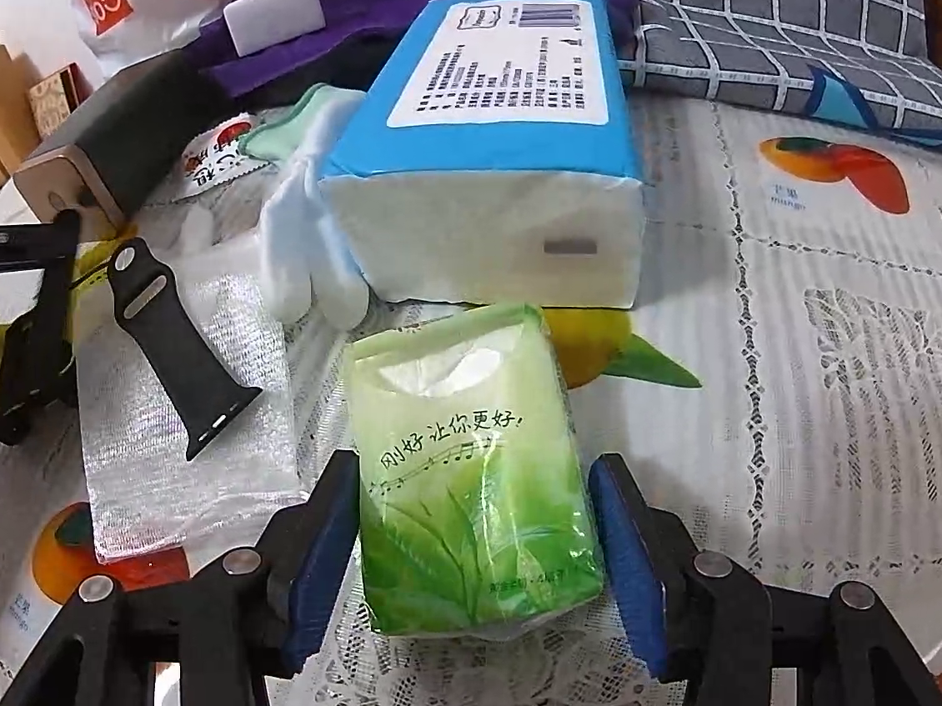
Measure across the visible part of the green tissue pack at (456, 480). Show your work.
Real size ~ 4.8 cm
Edges: (360, 502), (576, 454)
Size in pixels = sqrt((576 - 360)**2 + (502 - 454)**2) = 221 px
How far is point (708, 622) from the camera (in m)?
0.063
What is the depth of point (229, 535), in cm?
12.9
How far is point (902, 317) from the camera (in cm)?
14.2
